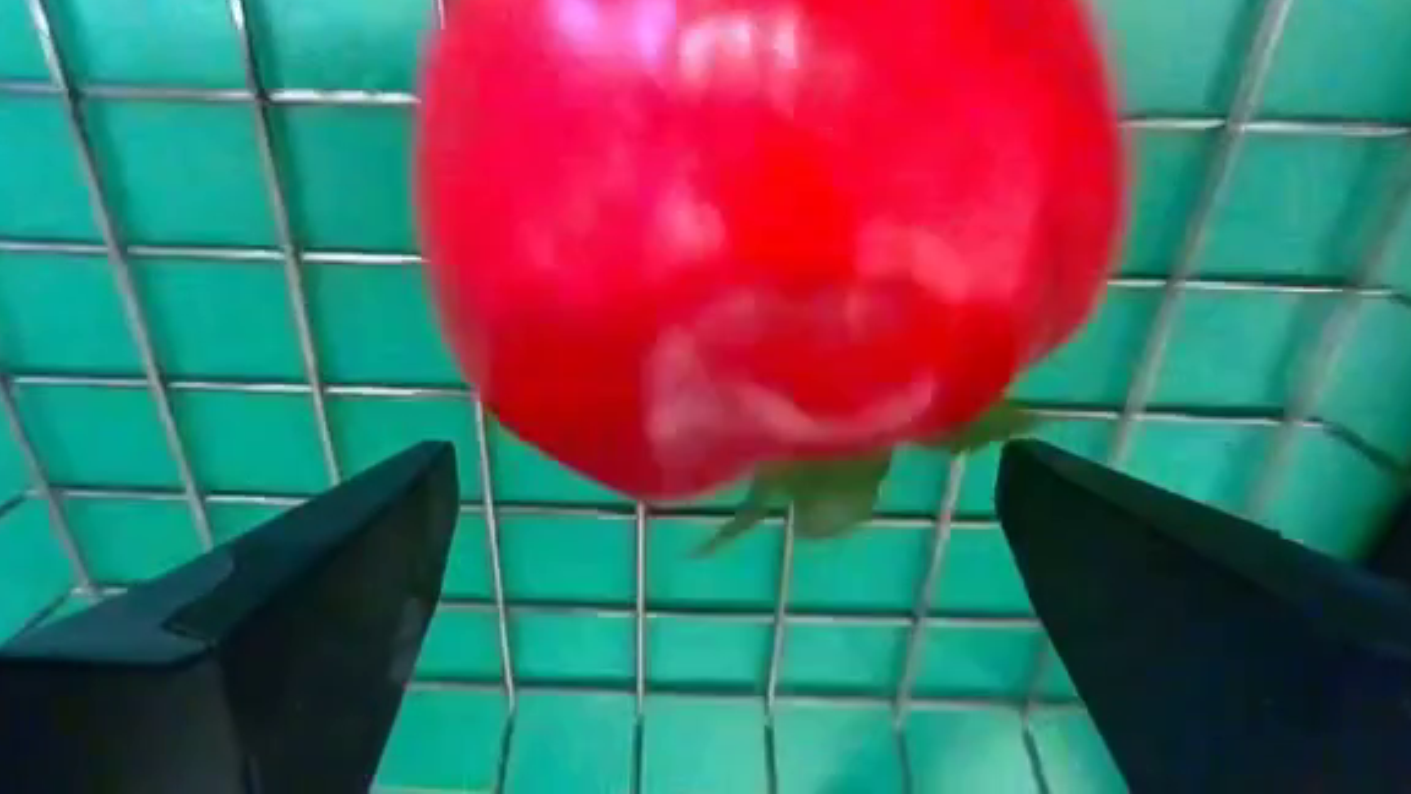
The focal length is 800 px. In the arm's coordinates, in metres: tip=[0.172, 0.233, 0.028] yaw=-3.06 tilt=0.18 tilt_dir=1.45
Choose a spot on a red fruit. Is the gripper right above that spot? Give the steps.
Red fruit: at (767, 192)
Spot straight below the gripper: (740, 336)
Offset right in the picture ~ 0.000 m
Offset up in the picture ~ 0.045 m
Picture right, in the arm's axes = (cos(yaw), sin(yaw)) = (cos(-3.06), sin(-3.06)) = (-0.997, -0.082)
Picture up, in the arm's axes = (-sin(yaw), cos(yaw)) = (0.082, -0.997)
Move = offset right * picture right + offset up * picture up = 0.000 * (-0.997, -0.082) + 0.045 * (0.082, -0.997) = (0.004, -0.045) m
Target = tip + move = (0.172, 0.233) + (0.004, -0.045) = (0.176, 0.188) m
Length of the move = sqrt(0.004**2 + (-0.045)**2) = 0.045 m
Lined up (within 0.02 m)? 0.045 >= 0.02, so no
